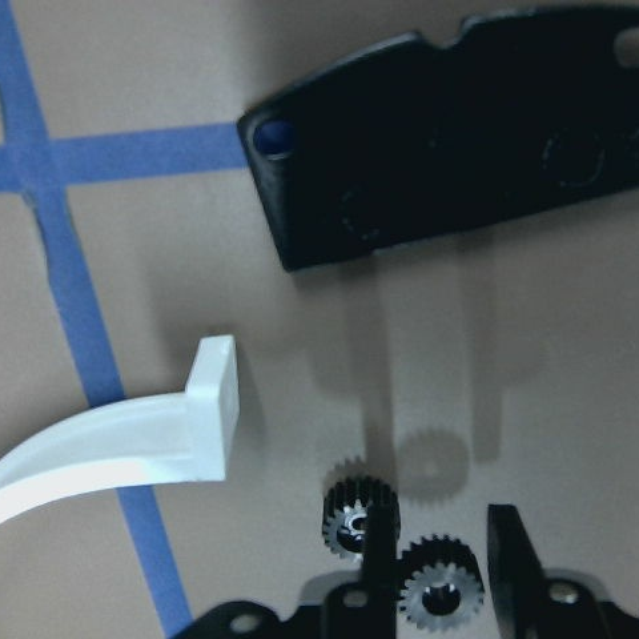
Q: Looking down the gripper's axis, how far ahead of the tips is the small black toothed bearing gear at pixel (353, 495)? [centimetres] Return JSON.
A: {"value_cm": 1.0}
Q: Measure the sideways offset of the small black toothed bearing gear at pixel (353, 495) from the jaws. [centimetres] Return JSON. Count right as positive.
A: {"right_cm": -2.4}
